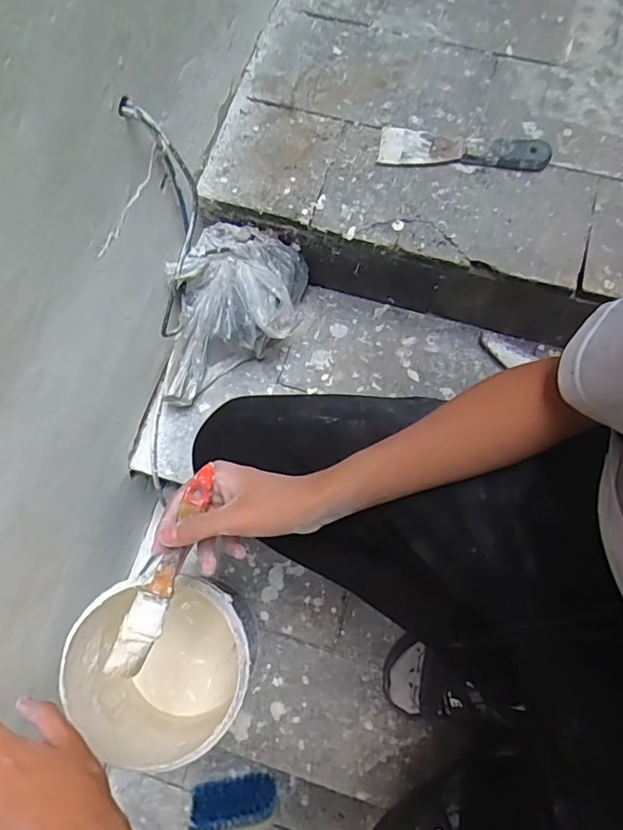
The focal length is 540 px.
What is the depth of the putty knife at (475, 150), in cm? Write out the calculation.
Edge pixels: (379, 146), (551, 153)
Physical size parallel to the image plane ≈ 19.9 cm
Size in the image = √((551 - 379)² + (153 - 146)²) = 172 px
Depth = focal length × physical size / size in the image = 540 × 19.9 / 172 = 62.5 cm
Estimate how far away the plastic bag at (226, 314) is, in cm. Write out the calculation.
Edge pixels: (216, 223), (189, 406)
Physical size parallel to the image plane ≈ 22.1 cm
Size in the image = √((216 - 189)² + (406 - 223)²) = 185 px
Depth = focal length × physical size / size in the image = 540 × 22.1 / 185 = 64.5 cm
